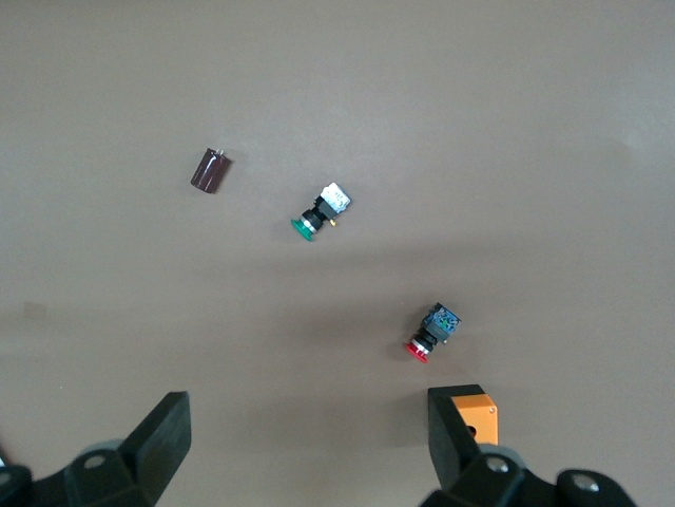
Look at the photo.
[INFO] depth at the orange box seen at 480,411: 523 mm
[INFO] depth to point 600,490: 93 mm
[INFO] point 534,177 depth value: 544 mm
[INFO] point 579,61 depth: 524 mm
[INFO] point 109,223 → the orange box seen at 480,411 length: 550 mm
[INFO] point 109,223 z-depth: 547 mm
